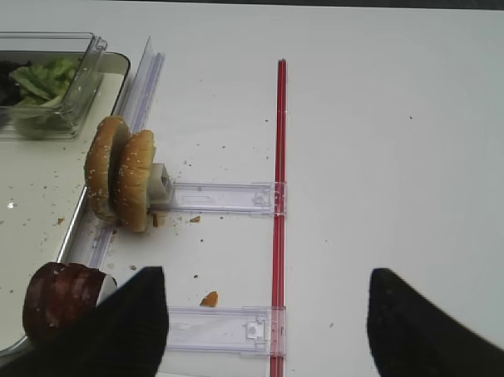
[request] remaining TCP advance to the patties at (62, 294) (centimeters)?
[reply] About 13.8 cm
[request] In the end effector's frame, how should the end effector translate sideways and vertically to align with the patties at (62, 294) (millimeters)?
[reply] Left: 142 mm, then down: 100 mm
